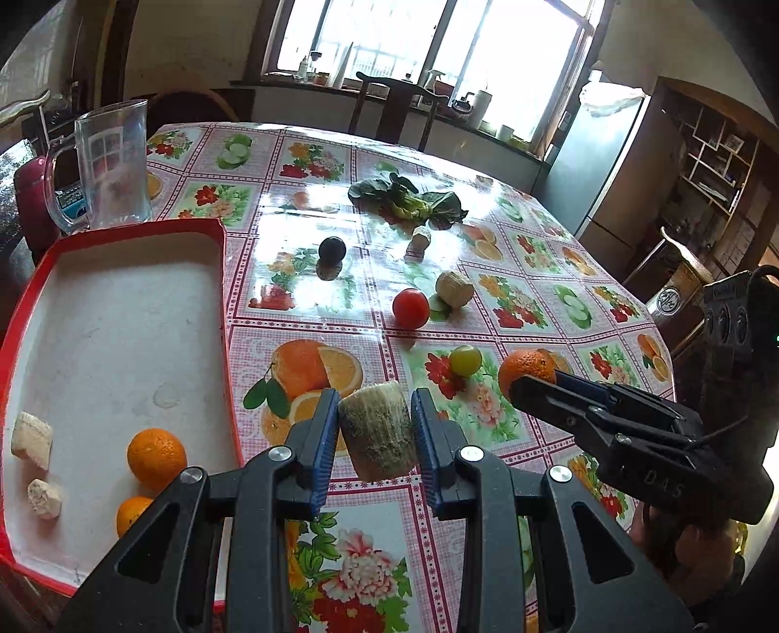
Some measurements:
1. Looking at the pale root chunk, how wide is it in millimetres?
roughly 25 mm
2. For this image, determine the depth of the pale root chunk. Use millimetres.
roughly 102 mm
